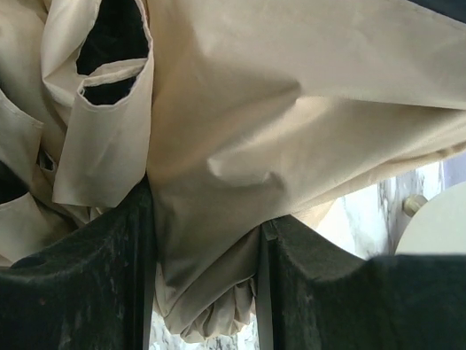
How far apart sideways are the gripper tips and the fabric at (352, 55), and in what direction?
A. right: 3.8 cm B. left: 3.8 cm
A
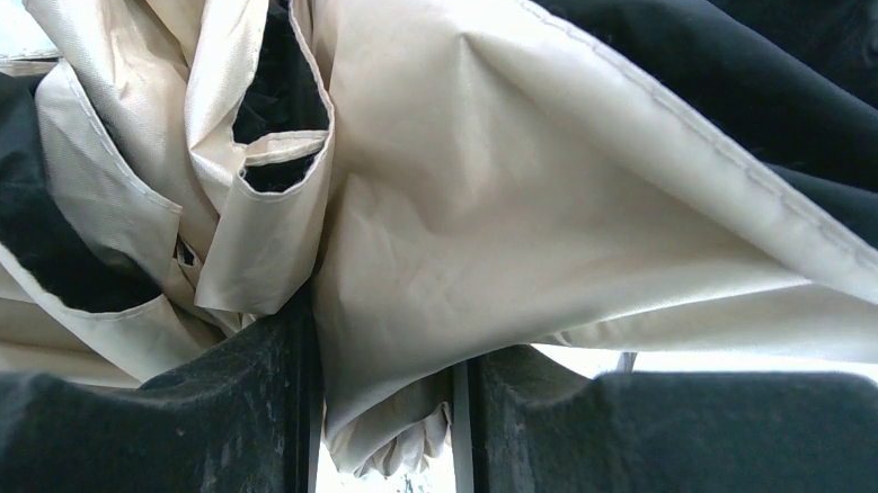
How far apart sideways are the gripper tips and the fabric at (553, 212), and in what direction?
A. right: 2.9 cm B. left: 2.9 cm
A
